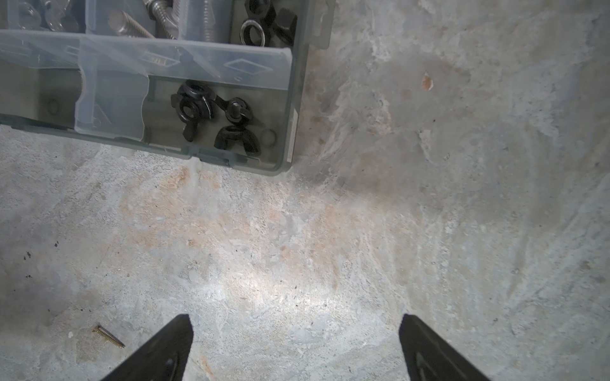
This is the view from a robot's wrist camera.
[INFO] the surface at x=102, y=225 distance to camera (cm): 23.3
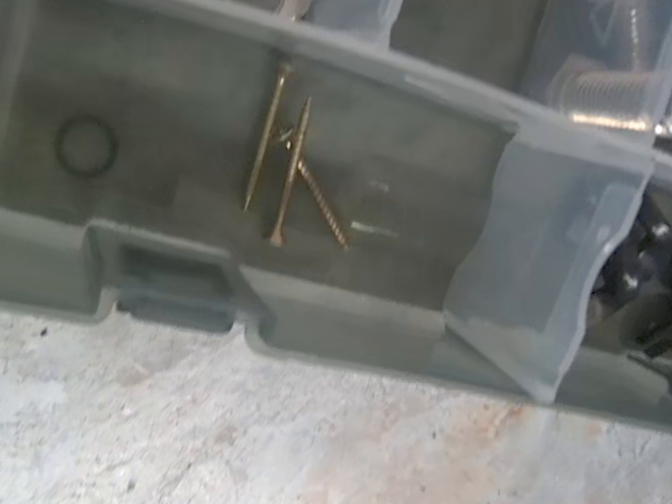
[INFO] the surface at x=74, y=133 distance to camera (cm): 17.0
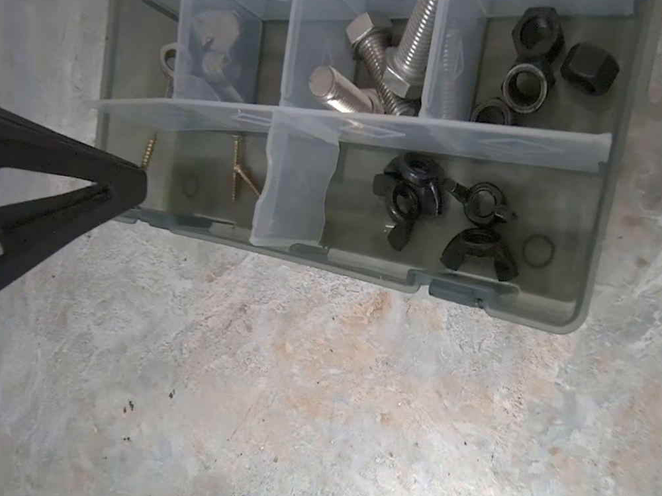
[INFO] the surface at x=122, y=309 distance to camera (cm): 38.6
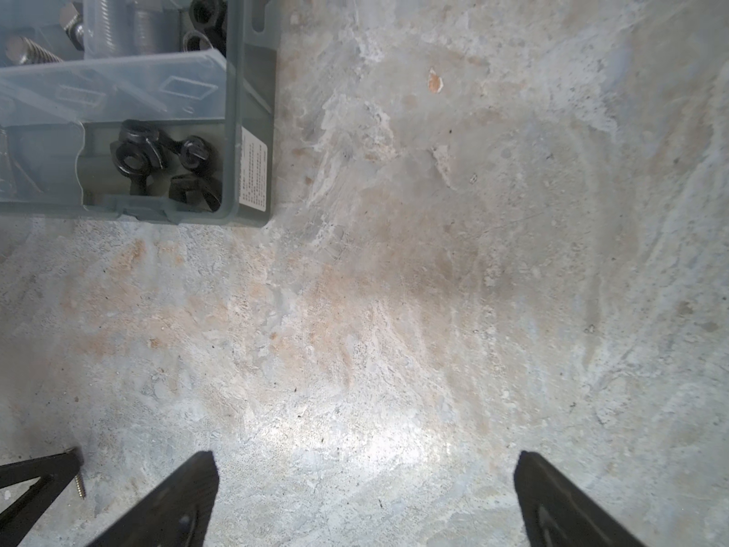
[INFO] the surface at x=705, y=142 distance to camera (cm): 14.9
